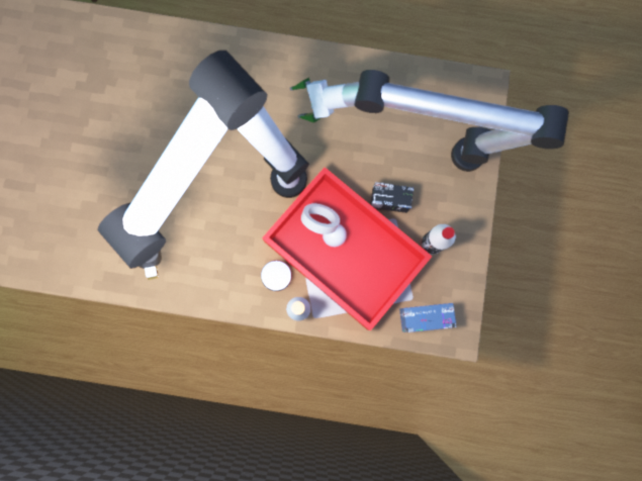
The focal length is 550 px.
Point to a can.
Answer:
(276, 275)

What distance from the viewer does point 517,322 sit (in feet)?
7.238

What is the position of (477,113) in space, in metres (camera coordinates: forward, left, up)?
(1.293, -0.369, 0.298)

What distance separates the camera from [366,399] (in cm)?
214.9

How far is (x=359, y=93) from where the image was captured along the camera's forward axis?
1.325 meters

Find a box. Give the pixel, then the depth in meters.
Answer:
(428, 317), 1.459 meters

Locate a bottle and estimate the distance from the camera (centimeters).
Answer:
[298, 308], 130.0 centimeters

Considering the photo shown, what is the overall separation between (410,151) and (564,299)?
1077 mm

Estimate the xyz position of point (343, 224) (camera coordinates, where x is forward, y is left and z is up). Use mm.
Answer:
(1563, -64, 44)

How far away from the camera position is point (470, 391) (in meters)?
2.163

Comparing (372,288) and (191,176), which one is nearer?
(191,176)

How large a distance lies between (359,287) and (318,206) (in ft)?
0.830

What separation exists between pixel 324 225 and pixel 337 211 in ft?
0.459

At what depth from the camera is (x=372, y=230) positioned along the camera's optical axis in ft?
5.125

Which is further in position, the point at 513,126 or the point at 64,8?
the point at 64,8

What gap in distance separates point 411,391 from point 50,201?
1.456 meters

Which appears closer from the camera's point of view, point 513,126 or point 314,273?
point 513,126

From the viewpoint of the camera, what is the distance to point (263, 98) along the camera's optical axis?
2.701 ft

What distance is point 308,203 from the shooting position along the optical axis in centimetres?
156.9

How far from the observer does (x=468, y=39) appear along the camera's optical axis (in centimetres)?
237.7
